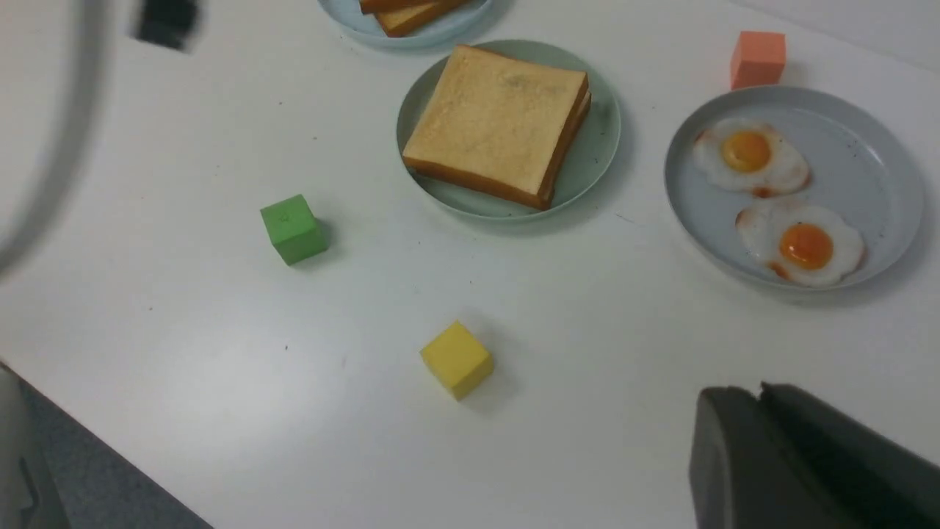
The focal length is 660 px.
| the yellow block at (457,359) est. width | 4.6 cm. |
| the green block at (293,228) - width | 3.8 cm. |
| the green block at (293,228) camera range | 51.6 cm. |
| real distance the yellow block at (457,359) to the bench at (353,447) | 10.1 cm. |
